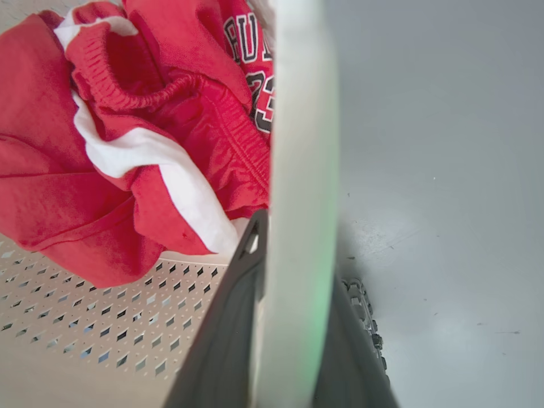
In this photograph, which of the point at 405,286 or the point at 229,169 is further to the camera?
the point at 405,286

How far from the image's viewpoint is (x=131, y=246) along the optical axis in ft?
0.602

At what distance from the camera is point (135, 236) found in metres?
0.185

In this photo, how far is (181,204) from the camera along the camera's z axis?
0.163m

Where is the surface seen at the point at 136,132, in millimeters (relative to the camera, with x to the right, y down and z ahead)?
(-75, -40, 153)

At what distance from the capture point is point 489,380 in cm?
55.8

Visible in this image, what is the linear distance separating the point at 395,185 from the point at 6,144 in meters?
0.450

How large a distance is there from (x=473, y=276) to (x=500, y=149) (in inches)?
8.64

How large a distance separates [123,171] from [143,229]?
0.120 ft

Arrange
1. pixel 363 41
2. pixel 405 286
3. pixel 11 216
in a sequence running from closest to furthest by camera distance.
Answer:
pixel 11 216
pixel 363 41
pixel 405 286

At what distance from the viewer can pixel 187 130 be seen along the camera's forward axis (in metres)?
0.175

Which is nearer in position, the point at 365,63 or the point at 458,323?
the point at 365,63

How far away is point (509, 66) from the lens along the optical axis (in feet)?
1.164

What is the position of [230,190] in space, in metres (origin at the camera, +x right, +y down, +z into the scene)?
(-0.027, -0.009, 0.182)

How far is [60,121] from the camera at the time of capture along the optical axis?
6.43 inches

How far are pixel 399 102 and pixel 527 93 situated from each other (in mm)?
167

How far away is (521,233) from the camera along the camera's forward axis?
0.426 m

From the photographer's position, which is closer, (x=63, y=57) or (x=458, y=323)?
(x=63, y=57)

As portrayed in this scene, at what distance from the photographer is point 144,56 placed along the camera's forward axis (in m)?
0.165

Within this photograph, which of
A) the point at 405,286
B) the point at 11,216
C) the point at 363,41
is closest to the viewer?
the point at 11,216

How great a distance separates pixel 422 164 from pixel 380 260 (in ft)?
0.603

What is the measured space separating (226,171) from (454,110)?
37.2 centimetres

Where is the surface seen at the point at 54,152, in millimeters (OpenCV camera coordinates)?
(-129, -30, 163)
